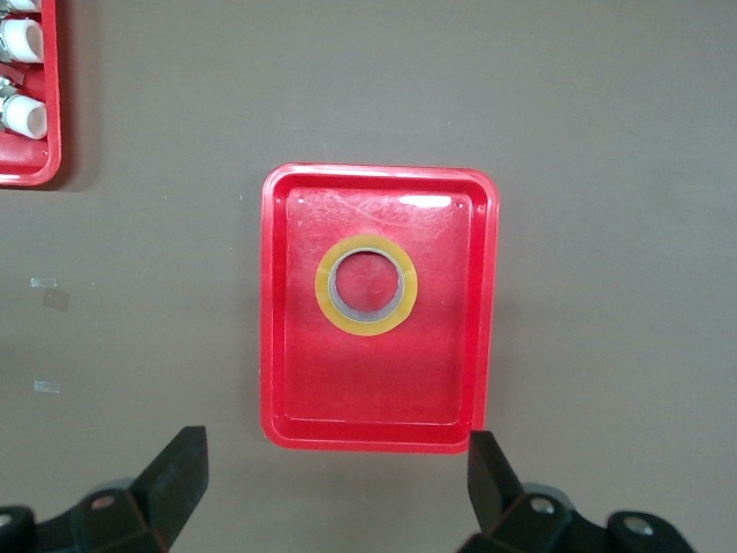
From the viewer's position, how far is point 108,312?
54.1 cm

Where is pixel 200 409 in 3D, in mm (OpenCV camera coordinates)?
(-213, 164, 555)

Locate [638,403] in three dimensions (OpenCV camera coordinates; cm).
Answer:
(33.4, 15.7, 55.2)

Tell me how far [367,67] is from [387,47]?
0.03 meters

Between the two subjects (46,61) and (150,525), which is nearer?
(150,525)

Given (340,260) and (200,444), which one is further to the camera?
(340,260)

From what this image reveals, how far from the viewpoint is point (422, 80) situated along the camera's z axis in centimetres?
50.8

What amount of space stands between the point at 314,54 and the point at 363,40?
0.187 feet

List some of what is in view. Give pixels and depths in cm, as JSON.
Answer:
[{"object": "tape", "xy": [325, 289], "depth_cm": 48.4}, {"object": "tray", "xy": [289, 386], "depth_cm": 54.9}]

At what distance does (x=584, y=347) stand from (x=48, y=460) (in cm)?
68.8

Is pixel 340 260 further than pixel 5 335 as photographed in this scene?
No

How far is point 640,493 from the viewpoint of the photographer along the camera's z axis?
0.56 metres

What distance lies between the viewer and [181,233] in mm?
529

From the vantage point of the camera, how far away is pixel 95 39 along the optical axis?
504 mm

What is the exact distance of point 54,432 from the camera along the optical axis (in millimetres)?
559

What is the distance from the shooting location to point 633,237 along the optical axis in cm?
52.8

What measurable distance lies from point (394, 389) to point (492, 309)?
0.508 ft

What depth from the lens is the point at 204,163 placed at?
20.46 inches
